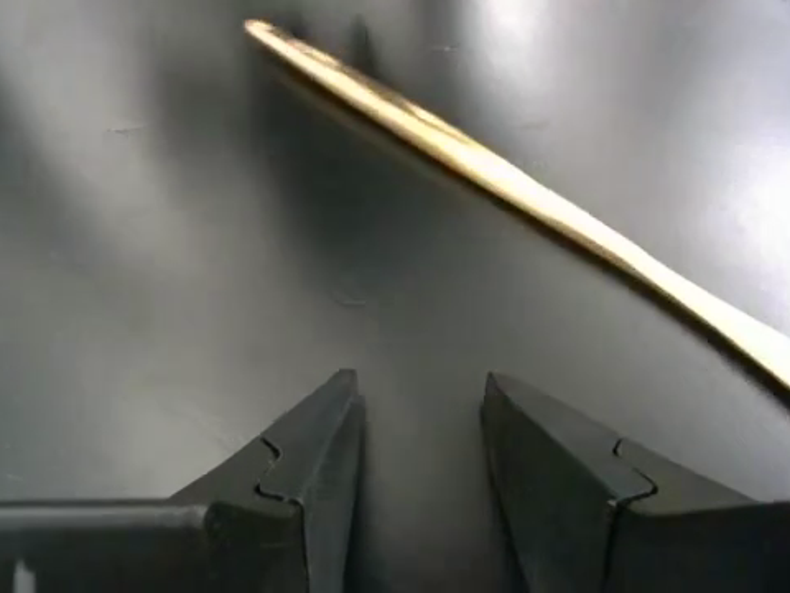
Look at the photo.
### Tell me the along-axis distance from the gripper's tips to the knife @ (581, 231). Tell me briefly.
Approx. 0.9 inches.

### To grab the knife @ (581, 231), do I steer left or right? Tell me briefly.
Confirmed: right.

